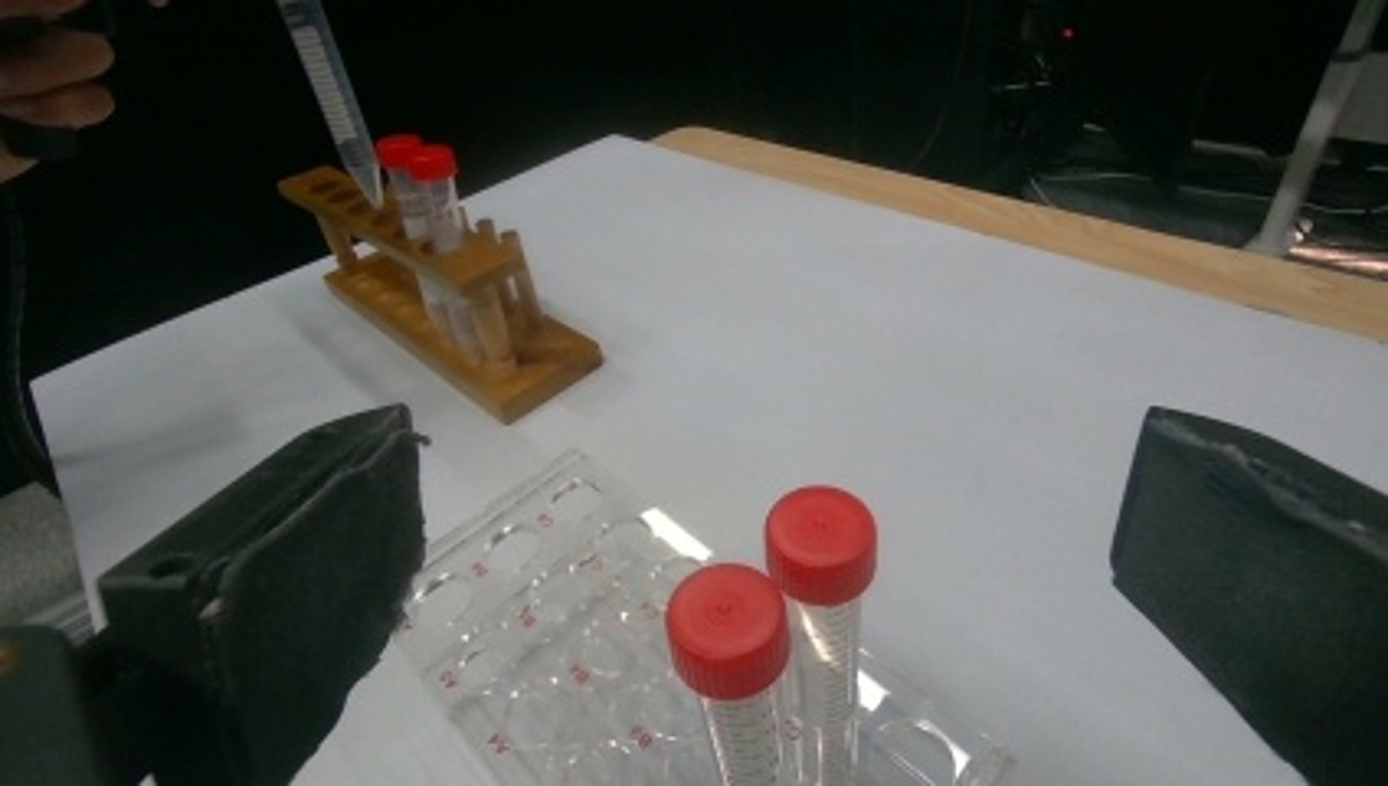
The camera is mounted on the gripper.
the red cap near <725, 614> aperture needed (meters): 0.020
